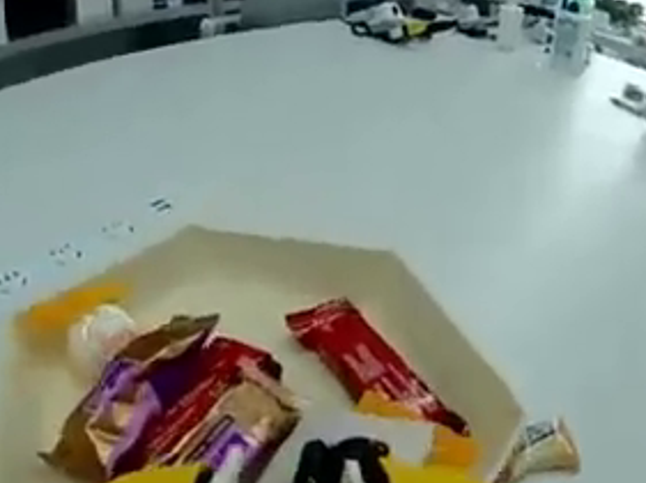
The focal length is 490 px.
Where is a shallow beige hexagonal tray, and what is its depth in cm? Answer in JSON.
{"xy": [251, 279], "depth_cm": 25.1}
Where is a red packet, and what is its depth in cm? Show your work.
Location: (329, 330)
Endpoints: (351, 397), (396, 354)
Size in pixels = √((396 - 351)² + (397 - 354)²) = 62 px
Real size ≈ 2.6 cm
Distance from the camera = focal length · real size / size in pixels = 490 · 2.6 / 62 = 20.5 cm
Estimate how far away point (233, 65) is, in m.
0.73
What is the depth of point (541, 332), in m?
0.24
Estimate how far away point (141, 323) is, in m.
0.23
